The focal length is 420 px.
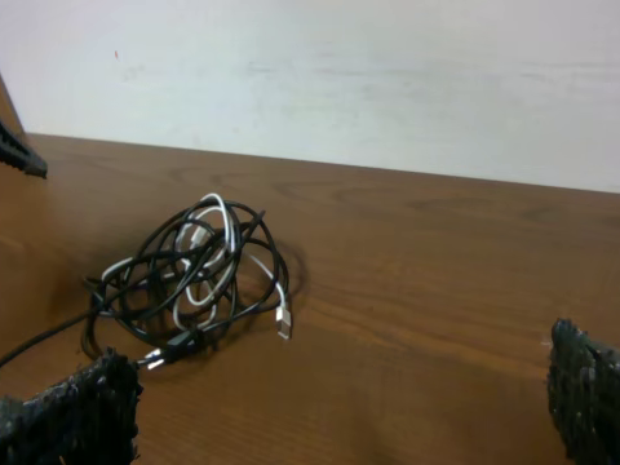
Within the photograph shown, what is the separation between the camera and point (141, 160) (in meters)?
0.739

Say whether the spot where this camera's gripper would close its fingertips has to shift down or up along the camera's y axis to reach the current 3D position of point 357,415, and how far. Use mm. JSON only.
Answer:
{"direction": "down", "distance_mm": 86}

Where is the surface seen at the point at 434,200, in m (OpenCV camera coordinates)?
(0.160, -0.041, 0.531)

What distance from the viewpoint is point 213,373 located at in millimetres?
317

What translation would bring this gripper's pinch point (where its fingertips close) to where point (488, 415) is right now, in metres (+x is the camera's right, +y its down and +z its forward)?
(0.112, 0.084, 0.171)

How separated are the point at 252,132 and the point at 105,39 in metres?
0.318

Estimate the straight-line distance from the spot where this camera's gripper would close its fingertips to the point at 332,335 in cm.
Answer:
25.1

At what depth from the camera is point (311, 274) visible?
1.366 feet

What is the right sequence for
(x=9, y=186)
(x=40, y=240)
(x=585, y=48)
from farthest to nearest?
(x=9, y=186) → (x=40, y=240) → (x=585, y=48)

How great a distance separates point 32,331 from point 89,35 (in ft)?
1.962

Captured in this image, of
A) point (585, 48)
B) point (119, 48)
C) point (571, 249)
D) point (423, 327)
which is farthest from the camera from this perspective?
point (119, 48)

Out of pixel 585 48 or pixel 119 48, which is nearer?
pixel 585 48

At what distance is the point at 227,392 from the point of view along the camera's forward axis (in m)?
0.302

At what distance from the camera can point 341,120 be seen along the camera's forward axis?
0.623 meters

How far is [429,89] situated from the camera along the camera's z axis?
0.549m

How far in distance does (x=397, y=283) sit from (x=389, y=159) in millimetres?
280

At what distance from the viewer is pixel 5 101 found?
3.045ft

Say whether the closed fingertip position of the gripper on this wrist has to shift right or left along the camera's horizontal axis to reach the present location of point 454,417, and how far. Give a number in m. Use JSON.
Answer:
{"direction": "right", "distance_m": 0.089}

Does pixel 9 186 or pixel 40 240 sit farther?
pixel 9 186

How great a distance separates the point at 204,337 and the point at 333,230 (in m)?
0.204

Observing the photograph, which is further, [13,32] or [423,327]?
[13,32]

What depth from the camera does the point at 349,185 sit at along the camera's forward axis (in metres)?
0.589

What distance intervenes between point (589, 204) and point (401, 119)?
26.2 centimetres

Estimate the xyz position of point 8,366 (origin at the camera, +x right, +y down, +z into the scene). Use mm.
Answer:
(-240, 106, 342)

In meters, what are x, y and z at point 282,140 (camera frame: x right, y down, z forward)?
(-0.044, -0.150, 0.683)

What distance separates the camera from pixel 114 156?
0.771 meters

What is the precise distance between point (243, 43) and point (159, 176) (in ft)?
0.797
